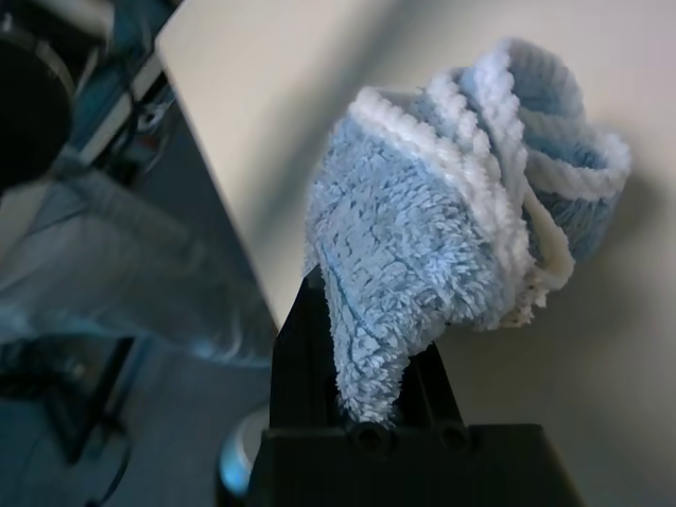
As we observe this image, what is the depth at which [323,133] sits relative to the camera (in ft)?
0.83

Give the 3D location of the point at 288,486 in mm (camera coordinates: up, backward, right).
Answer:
(-34, -60, -7)

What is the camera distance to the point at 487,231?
0.08m

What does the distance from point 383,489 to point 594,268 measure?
13.5cm

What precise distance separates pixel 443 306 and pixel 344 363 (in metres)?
0.02

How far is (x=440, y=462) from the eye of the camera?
6.5cm

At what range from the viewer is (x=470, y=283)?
0.08 m

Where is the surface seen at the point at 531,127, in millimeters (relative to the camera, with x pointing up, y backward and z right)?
(35, -117, 54)

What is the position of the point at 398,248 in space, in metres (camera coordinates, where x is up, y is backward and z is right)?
(0.001, -0.088, 0.013)

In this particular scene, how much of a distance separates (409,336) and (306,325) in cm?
2.7

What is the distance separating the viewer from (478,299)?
82 mm

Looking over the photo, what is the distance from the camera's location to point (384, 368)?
0.278 ft

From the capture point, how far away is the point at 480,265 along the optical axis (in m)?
0.08

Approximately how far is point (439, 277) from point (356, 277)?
0.74 inches

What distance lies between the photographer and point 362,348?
3.39 inches

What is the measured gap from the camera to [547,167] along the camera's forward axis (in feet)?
0.36
